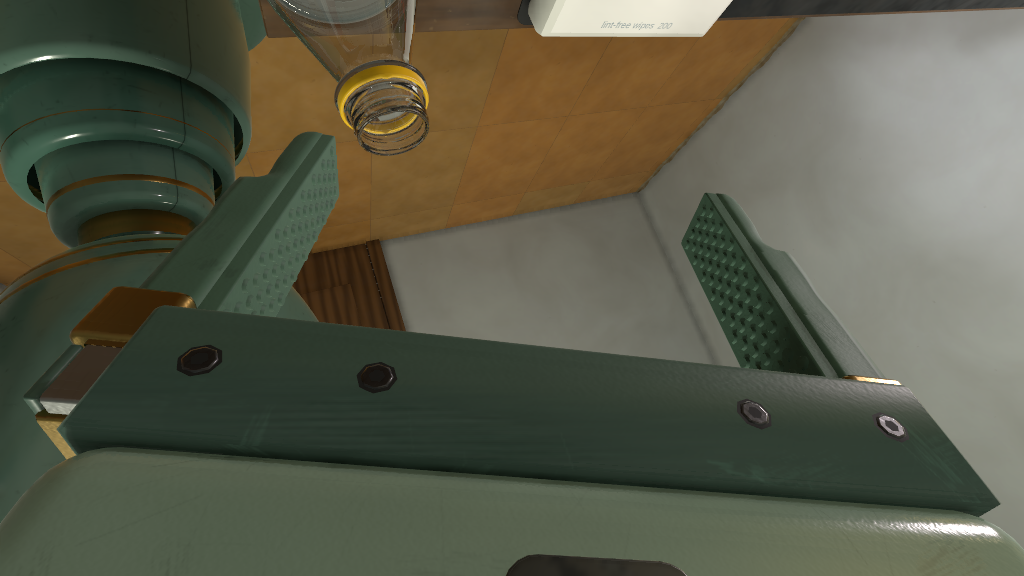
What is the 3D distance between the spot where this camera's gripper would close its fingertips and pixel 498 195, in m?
2.342

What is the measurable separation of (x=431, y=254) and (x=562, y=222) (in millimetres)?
802

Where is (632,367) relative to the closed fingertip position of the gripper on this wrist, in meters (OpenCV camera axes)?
(0.014, 0.041, -0.081)

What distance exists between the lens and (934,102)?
1.581 metres

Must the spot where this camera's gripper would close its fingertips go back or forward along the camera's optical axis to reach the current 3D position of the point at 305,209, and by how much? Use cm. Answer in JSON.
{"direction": "back", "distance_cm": 3.2}

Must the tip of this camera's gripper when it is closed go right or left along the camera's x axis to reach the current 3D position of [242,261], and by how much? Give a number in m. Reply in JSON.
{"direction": "left", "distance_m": 0.054}

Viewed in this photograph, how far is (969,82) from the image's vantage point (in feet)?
4.889

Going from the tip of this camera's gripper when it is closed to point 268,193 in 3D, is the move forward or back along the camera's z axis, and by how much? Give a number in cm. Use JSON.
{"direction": "back", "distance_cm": 4.2}

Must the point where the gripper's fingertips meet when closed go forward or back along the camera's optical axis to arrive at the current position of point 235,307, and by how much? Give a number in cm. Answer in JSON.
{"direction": "back", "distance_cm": 6.3}

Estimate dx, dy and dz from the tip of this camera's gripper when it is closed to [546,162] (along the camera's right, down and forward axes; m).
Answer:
(0.161, -0.566, 2.144)

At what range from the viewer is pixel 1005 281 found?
4.990 ft

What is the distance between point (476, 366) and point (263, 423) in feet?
0.084

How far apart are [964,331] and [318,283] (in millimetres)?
2555

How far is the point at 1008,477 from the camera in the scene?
64.20 inches

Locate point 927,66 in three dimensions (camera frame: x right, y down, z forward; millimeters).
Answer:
(1355, -722, 1576)

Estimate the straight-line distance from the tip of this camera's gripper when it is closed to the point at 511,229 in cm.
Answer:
258.2

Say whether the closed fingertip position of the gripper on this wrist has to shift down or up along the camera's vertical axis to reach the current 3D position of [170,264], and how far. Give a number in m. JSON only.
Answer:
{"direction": "down", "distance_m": 0.025}

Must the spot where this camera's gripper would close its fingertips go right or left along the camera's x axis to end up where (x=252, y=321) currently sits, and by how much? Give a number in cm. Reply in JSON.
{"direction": "left", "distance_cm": 3.7}

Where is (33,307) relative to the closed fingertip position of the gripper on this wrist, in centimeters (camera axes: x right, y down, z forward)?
(-42.6, 4.7, 27.7)

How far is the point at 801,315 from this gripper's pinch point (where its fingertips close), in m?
0.082
